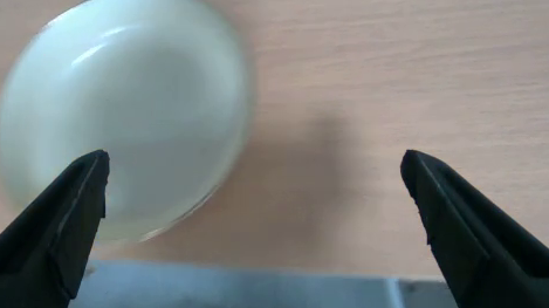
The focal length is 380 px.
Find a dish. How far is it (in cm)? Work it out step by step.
Position in the image: (125, 113)
Opposite edges: (16, 61), (234, 162)
Size in the image = √((234 - 16)² + (162 - 61)²) = 240 px
Real size ≈ 14.8 cm
Distance = focal length · real size / size in the image = 380 · 14.8 / 240 = 23.4 cm
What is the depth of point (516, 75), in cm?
20.4
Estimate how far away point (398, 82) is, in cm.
21.7
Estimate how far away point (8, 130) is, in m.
0.231
